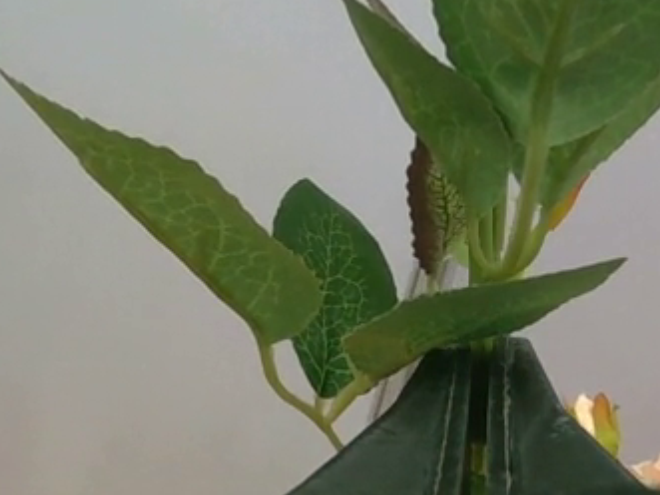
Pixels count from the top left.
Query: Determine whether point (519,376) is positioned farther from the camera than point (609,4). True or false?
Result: True.
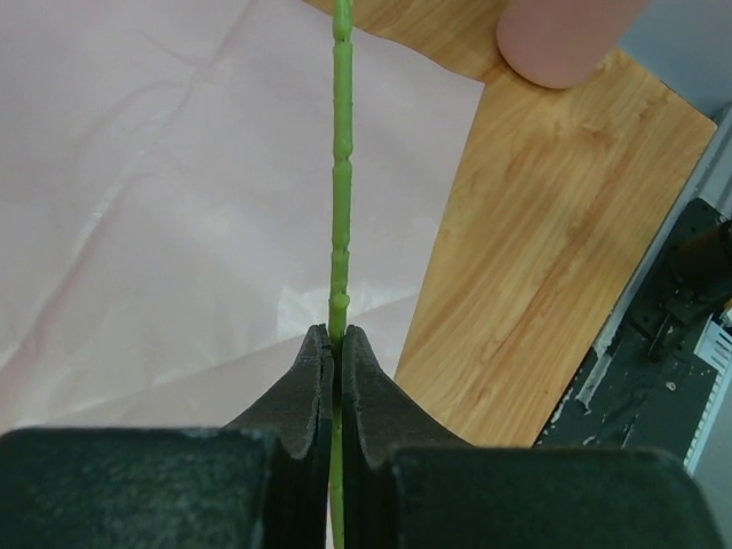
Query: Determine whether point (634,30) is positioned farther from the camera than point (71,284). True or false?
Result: True.
